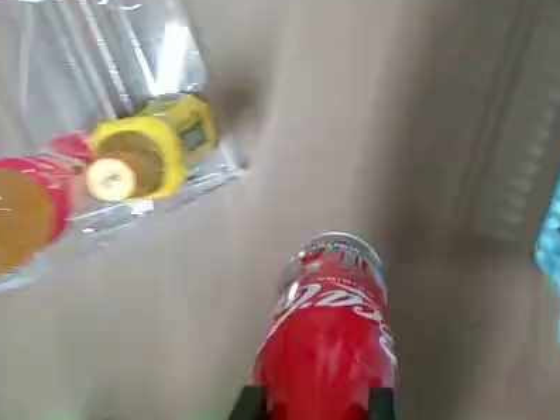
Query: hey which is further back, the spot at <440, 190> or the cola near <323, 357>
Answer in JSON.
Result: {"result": "spot at <440, 190>"}
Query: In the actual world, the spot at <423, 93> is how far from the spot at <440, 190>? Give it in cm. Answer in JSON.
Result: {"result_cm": 10.5}
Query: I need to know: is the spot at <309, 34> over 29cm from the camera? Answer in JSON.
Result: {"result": true}
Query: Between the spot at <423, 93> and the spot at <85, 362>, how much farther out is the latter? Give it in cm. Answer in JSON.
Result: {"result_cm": 12.2}
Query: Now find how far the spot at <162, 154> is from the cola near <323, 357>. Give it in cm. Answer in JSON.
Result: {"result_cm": 28.1}
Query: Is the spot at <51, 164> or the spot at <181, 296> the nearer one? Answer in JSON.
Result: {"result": "spot at <51, 164>"}
